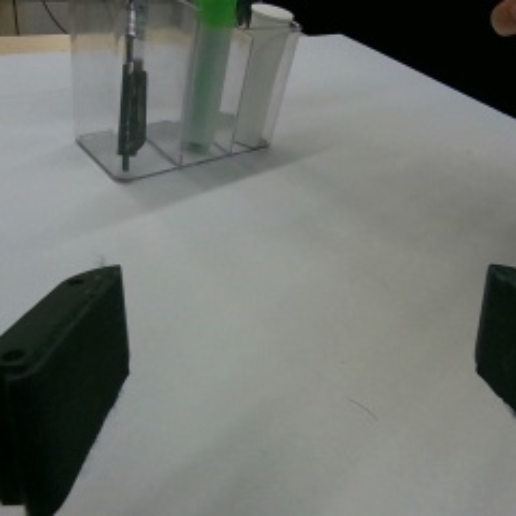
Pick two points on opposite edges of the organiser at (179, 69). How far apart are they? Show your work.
Physical size ≈ 13.1 cm
Edge pixels: (74, 90), (282, 90)
Apparent size = 282 - 74 = 208 px
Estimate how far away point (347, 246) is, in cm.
27.6
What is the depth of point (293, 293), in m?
0.23
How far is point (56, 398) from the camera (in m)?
0.07
